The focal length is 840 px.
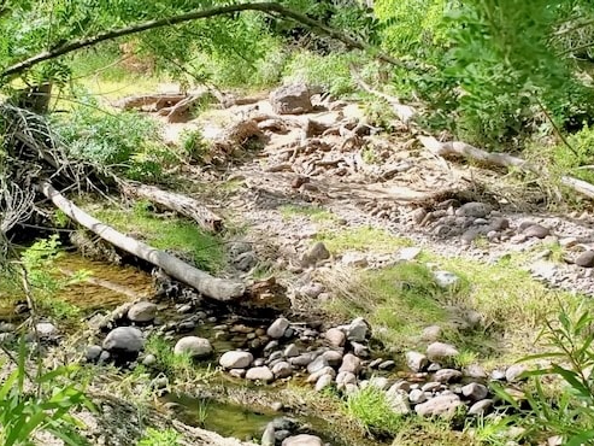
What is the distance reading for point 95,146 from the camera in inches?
242

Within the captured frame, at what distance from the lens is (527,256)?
5196 mm

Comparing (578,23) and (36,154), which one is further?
(36,154)

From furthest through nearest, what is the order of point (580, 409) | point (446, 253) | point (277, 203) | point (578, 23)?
point (277, 203), point (446, 253), point (580, 409), point (578, 23)

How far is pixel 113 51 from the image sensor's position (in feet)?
10.2

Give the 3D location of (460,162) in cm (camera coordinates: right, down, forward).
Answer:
(133, -49, 682)

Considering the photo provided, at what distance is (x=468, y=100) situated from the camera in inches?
42.7

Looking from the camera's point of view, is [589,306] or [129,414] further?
[589,306]

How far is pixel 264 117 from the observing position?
27.2 feet

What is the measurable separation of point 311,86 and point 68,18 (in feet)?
23.1

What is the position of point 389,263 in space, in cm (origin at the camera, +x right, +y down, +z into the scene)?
(57, 25, 521)

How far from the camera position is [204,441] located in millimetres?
2851

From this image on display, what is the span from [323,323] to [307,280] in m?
0.51

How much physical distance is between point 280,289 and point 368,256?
2.53 feet

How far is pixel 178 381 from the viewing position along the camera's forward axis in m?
3.91

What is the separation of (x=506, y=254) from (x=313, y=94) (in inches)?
165

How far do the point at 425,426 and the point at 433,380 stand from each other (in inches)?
19.7

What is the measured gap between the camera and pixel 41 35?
79.3 inches

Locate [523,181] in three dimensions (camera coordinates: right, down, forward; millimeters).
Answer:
(1658, -304, 6138)

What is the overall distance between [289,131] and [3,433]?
6753 mm

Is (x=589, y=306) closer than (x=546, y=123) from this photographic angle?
Yes

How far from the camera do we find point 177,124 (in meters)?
8.30

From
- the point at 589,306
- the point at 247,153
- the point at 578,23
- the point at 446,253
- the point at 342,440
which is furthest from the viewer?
the point at 247,153
